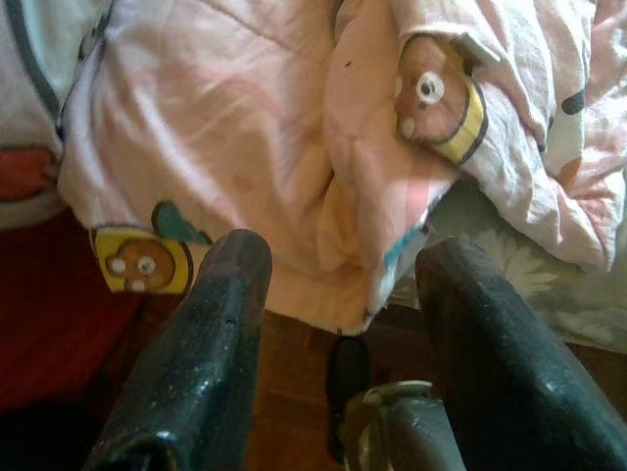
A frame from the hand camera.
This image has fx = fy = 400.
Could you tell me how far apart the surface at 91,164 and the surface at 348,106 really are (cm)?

18.5

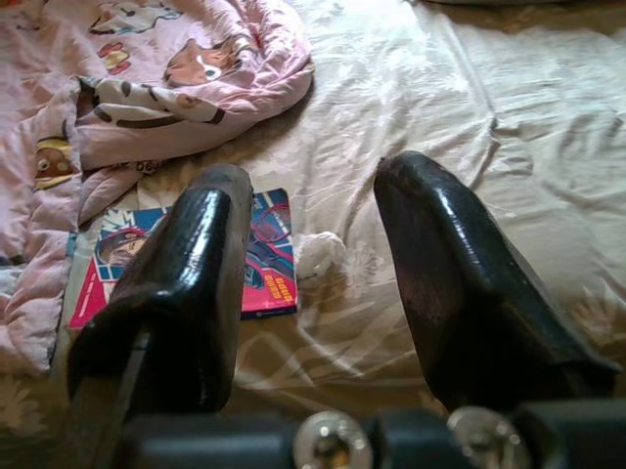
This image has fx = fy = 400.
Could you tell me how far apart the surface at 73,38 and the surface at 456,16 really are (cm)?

74.7

